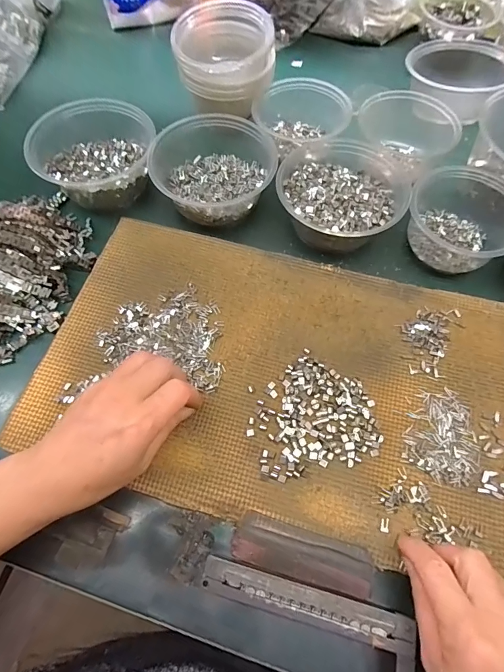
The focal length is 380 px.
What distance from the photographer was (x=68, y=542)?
29.5 centimetres

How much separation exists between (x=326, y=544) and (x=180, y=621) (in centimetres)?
12.2

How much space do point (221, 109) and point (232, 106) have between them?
15 millimetres

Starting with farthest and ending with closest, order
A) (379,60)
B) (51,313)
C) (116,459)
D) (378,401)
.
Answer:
(379,60) > (51,313) > (378,401) > (116,459)

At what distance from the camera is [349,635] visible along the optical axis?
0.830ft

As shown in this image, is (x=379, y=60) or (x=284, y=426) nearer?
(x=284, y=426)

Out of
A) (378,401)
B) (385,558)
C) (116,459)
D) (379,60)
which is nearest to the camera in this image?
(116,459)

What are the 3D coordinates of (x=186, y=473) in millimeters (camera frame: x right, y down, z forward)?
(-54, 114, 312)

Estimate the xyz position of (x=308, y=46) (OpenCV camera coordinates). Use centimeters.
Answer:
(8.8, -45.1, 58.8)

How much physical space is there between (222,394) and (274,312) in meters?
0.10

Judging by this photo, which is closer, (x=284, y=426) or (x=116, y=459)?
(x=116, y=459)

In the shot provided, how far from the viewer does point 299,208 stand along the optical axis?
0.38 metres

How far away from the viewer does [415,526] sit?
29.7 centimetres

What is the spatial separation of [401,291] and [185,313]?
0.735 ft

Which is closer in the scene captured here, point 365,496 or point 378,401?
point 365,496

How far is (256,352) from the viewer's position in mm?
362

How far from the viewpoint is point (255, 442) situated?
324 mm

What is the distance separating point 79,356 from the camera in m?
0.36

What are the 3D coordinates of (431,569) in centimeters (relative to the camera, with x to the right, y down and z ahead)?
(11.7, 15.2, 24.6)

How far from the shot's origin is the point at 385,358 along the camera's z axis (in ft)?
1.19

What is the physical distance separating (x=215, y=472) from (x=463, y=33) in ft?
2.17

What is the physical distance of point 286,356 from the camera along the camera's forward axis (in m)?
0.36

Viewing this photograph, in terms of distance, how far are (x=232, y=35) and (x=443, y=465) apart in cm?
52.0
